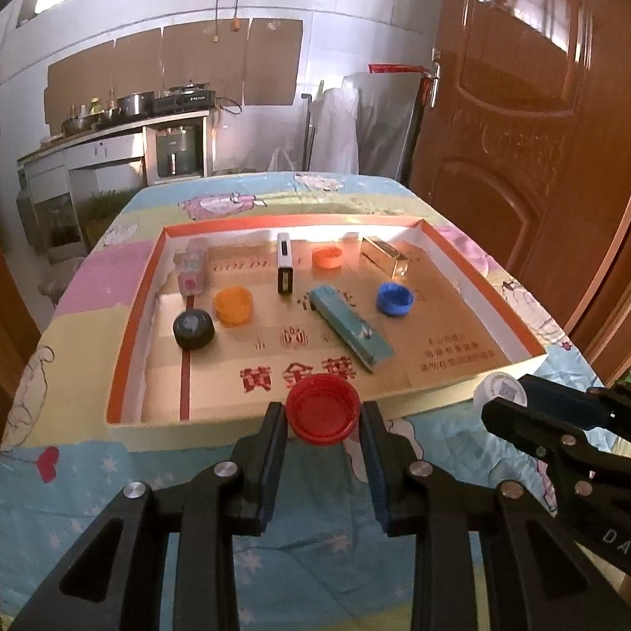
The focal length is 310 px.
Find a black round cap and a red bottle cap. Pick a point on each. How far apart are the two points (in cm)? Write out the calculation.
Black round cap: at (193, 326), depth ≈ 19.8 cm
Red bottle cap: at (323, 405), depth ≈ 12.3 cm
Difference across the image ≈ 9.6 cm
Depth difference = 19.8 - 12.3 = 7.5 cm
Total distance = √(difference across the image² + depth difference²) = √(9.6² + 7.5²) = 12.2 cm
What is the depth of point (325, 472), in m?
0.153
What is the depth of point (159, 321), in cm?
21.3
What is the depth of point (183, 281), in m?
0.227
